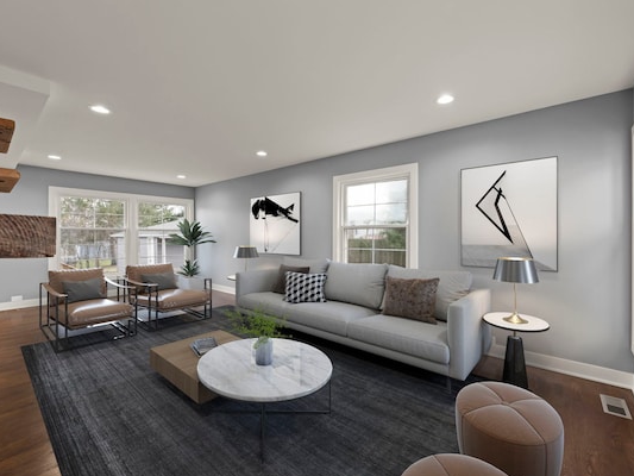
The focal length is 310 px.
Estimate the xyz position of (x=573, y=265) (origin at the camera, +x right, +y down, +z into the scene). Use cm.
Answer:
(233, 25, 267)

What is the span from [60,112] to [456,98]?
12.5 feet

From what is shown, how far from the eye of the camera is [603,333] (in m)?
2.54

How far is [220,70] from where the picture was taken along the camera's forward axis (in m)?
2.38

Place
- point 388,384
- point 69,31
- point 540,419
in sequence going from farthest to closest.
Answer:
point 388,384 → point 69,31 → point 540,419

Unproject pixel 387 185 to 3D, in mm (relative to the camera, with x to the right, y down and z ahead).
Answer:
(969, -725, 4157)

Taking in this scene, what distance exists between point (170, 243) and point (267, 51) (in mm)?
6103

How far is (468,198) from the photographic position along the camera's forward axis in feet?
10.8

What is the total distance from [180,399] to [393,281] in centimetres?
213

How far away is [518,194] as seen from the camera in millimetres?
2959

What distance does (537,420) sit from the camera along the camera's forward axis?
1.34 meters

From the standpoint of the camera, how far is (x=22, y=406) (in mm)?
2431

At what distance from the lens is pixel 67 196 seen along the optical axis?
595cm

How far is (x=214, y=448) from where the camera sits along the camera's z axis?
1896 mm

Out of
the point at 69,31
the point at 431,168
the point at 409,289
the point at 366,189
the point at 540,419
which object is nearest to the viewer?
the point at 540,419

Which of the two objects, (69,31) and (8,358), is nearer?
(69,31)

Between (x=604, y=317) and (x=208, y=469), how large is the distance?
10.6 feet

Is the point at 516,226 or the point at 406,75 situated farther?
the point at 516,226

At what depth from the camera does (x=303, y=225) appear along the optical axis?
5.16 metres

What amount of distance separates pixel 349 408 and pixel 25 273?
6.05 m

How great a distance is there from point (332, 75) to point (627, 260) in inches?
113

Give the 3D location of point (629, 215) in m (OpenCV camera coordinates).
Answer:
(2.60, -0.18, 2.41)
